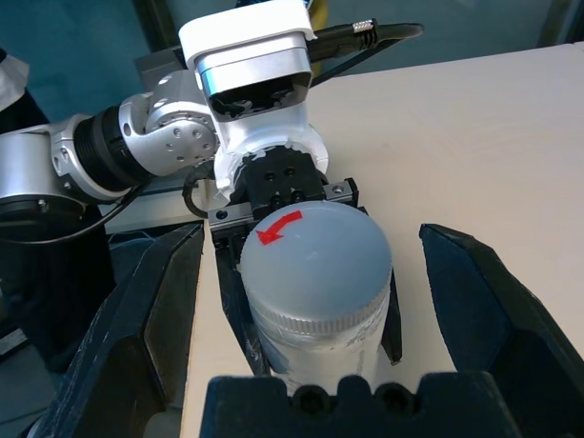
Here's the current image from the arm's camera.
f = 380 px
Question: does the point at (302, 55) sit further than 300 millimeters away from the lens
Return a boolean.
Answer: false

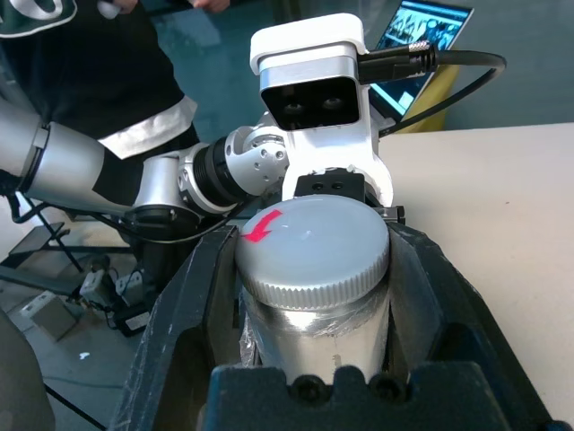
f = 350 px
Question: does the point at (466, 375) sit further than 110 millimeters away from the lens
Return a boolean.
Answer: false

